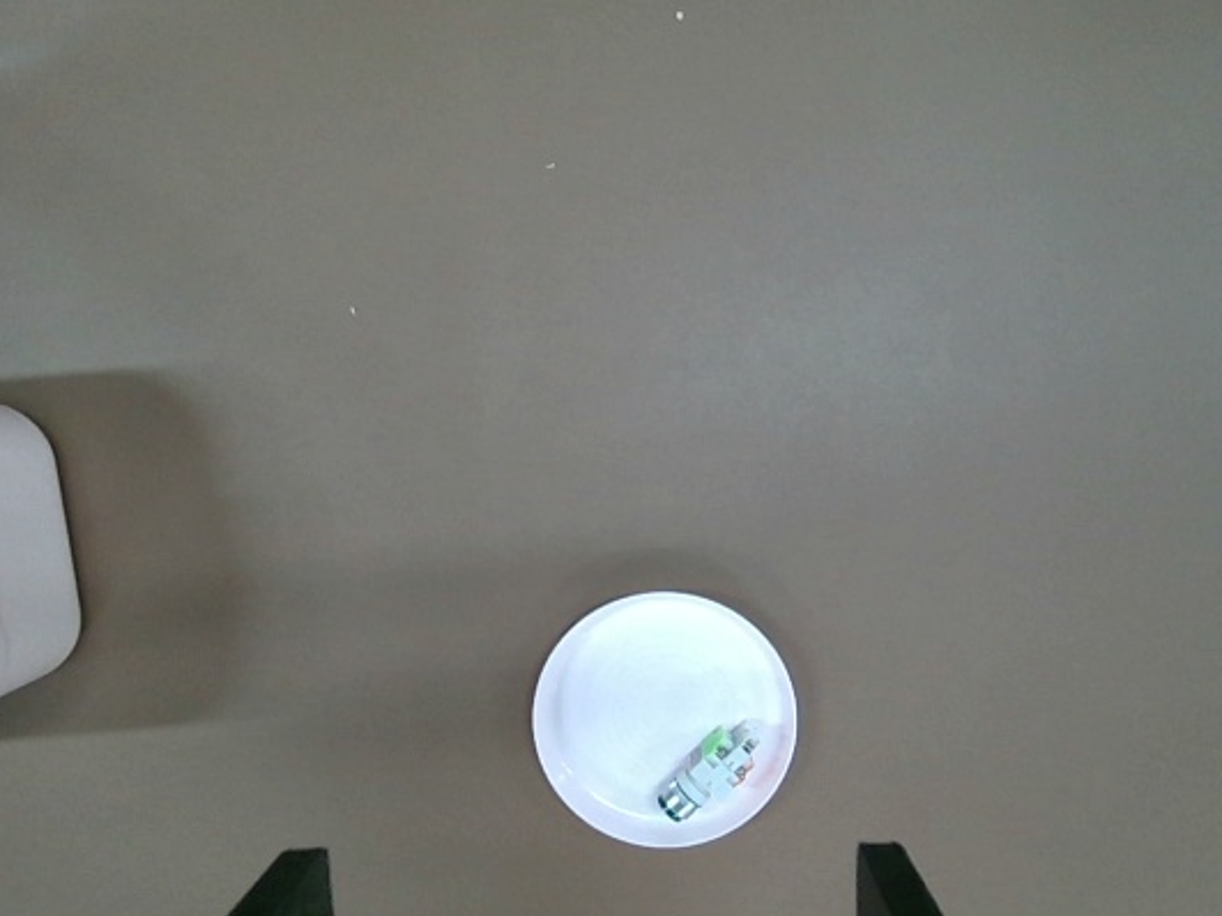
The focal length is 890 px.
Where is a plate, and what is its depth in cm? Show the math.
Pixel: (657, 670)
Edges: (535, 719), (795, 719)
Apparent size = 795 − 535 = 260 px
Physical size ≈ 18.2 cm
Depth = focal length × physical size / apparent size = 890 × 18.2 / 260 = 62.3 cm
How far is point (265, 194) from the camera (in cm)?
60.7
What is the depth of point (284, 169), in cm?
60.5
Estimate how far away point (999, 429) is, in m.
0.612
